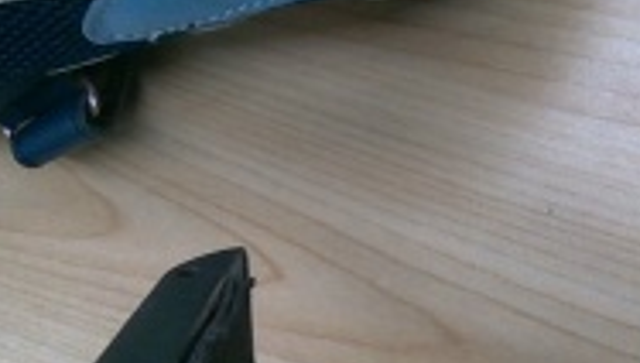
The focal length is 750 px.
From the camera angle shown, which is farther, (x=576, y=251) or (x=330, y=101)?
(x=330, y=101)

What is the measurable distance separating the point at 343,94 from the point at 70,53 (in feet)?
0.186

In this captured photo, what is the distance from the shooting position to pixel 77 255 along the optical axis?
0.560 ft

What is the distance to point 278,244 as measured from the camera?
161 millimetres

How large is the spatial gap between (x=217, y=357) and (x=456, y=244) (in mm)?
82

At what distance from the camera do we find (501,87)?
0.524ft

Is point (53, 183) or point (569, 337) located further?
point (53, 183)

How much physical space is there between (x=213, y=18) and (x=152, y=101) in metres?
0.045

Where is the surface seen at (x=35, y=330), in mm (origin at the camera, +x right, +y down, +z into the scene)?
(-62, 33, 167)

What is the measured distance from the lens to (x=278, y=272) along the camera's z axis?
159 millimetres

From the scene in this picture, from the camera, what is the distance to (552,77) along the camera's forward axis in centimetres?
15.8

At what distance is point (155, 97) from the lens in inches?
7.01

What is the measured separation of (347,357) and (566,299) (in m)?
0.046

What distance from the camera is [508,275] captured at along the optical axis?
147 millimetres

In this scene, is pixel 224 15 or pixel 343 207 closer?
pixel 224 15

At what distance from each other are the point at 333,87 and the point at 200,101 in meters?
0.031

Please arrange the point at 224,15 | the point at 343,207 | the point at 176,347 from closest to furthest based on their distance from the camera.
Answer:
the point at 176,347
the point at 224,15
the point at 343,207

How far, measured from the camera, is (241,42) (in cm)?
17.7

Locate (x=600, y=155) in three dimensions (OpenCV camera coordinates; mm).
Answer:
(58, -5, 150)

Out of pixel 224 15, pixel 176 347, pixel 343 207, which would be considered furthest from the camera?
pixel 343 207

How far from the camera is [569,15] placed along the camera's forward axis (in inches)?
6.34

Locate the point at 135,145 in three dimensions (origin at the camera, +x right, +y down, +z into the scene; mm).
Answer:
(-41, -8, 176)
